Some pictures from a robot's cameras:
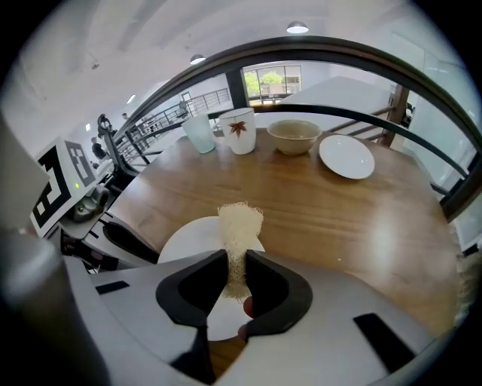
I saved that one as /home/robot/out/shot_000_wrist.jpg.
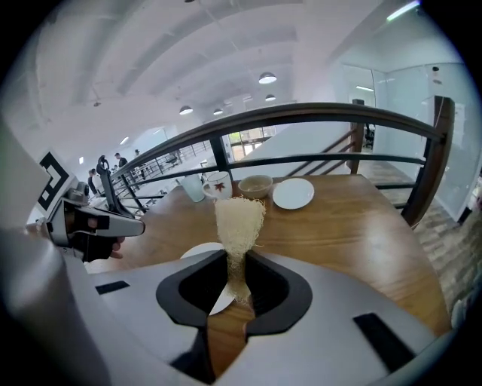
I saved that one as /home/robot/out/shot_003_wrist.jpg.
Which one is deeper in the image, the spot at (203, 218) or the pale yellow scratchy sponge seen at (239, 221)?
the spot at (203, 218)
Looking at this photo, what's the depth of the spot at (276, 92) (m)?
about 3.396 metres
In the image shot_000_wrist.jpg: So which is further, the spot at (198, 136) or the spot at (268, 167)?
the spot at (198, 136)
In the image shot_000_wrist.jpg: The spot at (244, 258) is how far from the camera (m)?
about 0.097 metres
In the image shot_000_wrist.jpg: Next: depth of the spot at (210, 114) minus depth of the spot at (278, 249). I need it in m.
about 0.333 metres
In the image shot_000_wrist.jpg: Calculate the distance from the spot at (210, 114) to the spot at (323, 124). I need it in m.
about 1.524 metres
